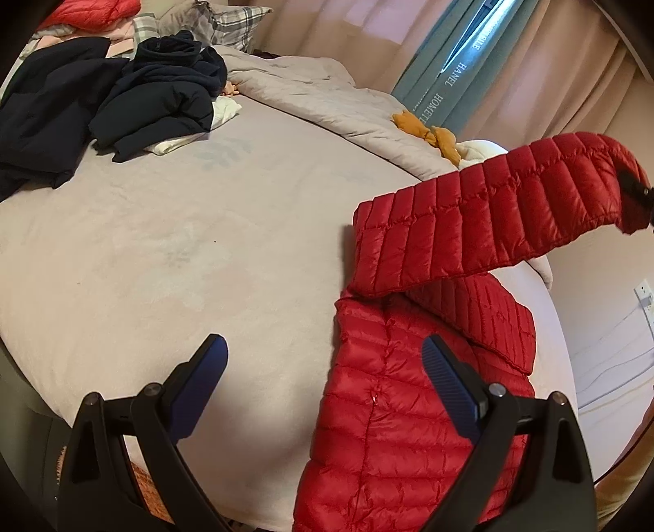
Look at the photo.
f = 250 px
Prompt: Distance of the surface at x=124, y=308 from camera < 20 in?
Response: yes

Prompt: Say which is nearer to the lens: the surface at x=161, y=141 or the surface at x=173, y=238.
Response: the surface at x=173, y=238

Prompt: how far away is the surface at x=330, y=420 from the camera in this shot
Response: 7.7 in

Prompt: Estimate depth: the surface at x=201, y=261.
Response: 10.2 in

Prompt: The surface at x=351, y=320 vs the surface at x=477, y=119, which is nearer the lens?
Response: the surface at x=351, y=320

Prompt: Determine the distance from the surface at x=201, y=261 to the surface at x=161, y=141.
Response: 10.4 in

